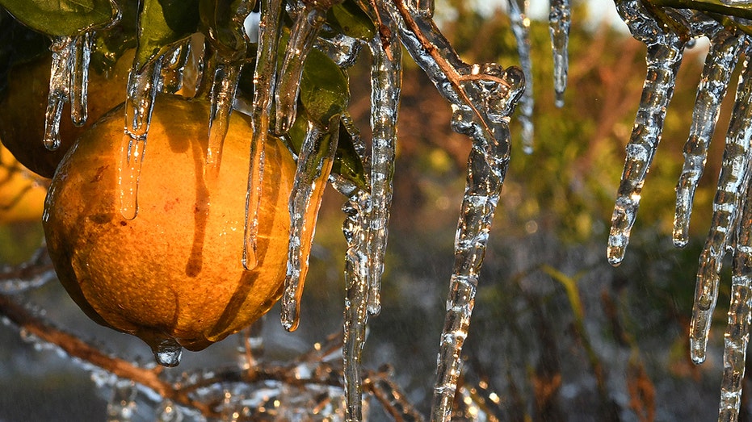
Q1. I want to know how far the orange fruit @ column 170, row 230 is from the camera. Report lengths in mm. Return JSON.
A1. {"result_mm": 406}

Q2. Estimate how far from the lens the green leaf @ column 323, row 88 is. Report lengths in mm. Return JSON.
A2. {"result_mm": 388}

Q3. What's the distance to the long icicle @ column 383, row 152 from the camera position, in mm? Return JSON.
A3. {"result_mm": 381}

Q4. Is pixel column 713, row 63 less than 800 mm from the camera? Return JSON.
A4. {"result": true}

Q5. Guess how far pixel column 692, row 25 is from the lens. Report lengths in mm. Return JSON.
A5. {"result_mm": 372}

